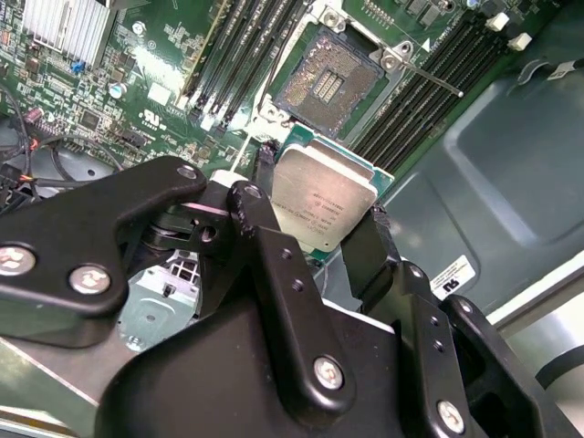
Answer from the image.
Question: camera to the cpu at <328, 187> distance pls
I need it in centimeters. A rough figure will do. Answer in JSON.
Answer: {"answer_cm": 14}

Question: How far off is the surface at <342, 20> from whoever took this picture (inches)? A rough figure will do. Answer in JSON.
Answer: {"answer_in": 9}

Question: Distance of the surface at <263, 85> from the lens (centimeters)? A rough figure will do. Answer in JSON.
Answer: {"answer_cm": 24}

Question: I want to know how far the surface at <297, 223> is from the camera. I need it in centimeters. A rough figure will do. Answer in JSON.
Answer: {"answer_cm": 15}

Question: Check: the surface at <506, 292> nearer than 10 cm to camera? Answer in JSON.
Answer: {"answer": false}

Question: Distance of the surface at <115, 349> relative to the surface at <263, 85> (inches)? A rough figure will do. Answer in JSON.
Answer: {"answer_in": 8}

